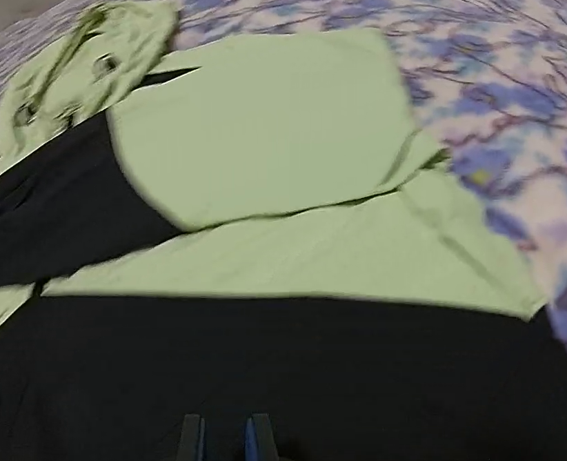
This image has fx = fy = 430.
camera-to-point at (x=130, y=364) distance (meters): 0.19
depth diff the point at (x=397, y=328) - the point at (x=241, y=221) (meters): -0.08
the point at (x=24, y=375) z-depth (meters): 0.20
